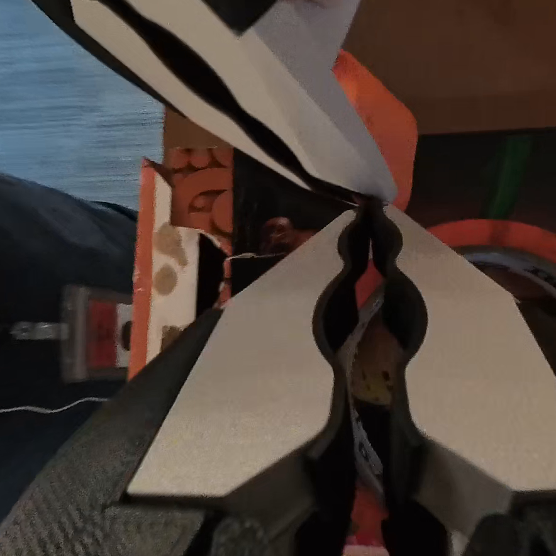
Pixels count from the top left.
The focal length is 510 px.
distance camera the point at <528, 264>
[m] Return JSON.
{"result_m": 0.138}
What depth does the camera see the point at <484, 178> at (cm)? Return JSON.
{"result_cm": 16.3}
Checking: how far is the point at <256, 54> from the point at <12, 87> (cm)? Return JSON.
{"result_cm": 197.6}
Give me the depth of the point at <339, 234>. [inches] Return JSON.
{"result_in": 4.6}
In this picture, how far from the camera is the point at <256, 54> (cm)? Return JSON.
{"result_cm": 11.4}
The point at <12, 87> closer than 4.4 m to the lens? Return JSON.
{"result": true}
